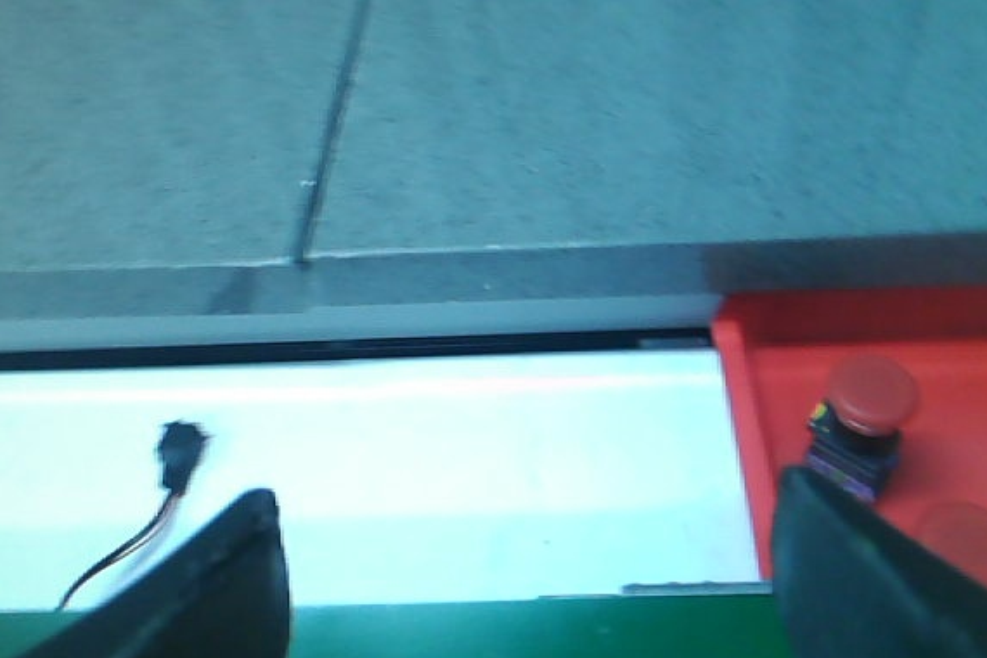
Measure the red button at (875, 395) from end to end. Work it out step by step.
Physical size ~ 3.6 cm
Opposite edges: (828, 395), (916, 395)
Size in pixels = 916 - 828 = 88 px
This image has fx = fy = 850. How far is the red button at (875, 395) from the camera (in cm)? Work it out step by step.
Depth = focal length * physical size / size in pixels = 850 * 3.6 / 88 = 34.8 cm
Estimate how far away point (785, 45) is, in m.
0.517
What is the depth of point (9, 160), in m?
0.506
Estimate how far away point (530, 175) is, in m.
0.457
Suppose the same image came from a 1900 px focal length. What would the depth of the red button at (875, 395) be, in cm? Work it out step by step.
Depth = focal length * physical size / size in pixels = 1900 * 3.6 / 88 = 77.7 cm
